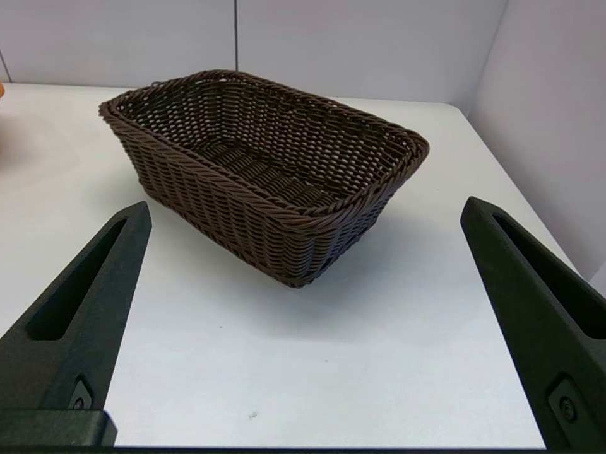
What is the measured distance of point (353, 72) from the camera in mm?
713

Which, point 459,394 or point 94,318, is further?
point 459,394

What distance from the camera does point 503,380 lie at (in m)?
0.299

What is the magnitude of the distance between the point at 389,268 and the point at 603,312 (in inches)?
11.82

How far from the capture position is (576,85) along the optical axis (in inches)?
19.27

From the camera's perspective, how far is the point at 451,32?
0.675m

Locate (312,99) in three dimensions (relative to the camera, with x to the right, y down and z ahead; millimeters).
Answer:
(9, -141, 454)

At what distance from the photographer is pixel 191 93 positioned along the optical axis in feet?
1.614

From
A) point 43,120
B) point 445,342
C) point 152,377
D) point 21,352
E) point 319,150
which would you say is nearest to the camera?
point 21,352

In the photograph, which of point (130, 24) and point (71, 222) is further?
point (130, 24)

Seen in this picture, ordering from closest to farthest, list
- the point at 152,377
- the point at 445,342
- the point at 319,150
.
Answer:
the point at 152,377, the point at 445,342, the point at 319,150

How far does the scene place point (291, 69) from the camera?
71.0cm

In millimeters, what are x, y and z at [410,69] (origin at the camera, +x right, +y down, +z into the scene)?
(181, -268, 711)

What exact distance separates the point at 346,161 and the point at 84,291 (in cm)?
38.7

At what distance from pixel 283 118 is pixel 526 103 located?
0.344 meters

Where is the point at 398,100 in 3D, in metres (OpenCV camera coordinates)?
(0.165, -0.223, 0.736)

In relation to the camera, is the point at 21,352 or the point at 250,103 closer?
the point at 21,352

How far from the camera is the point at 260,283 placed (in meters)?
0.358

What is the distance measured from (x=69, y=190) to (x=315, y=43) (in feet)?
1.492

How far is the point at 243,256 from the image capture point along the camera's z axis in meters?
0.372

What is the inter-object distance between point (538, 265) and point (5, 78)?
913mm

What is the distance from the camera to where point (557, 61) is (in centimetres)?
52.4

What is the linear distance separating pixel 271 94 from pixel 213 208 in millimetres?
200
